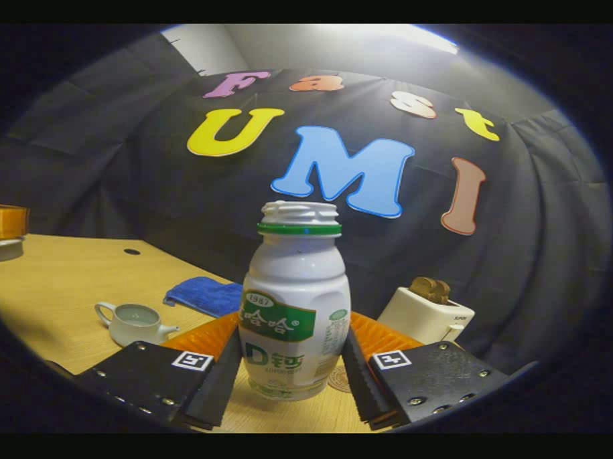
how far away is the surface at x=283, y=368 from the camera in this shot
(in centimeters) 8.4 cm
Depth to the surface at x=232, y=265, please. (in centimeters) 57.5 cm
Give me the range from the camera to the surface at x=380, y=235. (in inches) 21.2 in
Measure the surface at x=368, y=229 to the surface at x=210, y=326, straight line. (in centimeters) 50.3 cm
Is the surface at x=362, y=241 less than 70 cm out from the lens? Yes
